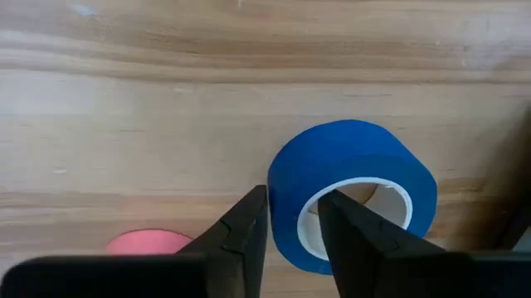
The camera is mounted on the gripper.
Work out how far left or right the blue tape roll at <345, 152> is from the claw. In centimeters, please. Reply in plain English. -> I'd say 1.5 centimetres right.
How far must the end effector travel sideways and vertically to aim directly at the pink tape roll at <144, 241>, in centimeters? Reply in plain English. -> Correction is 7.1 centimetres left and 3.0 centimetres down.
For this image, determine the depth of the blue tape roll at <345, 152>. In centimeters, please. Reply in plain English. -> Looks like 9.3 centimetres.
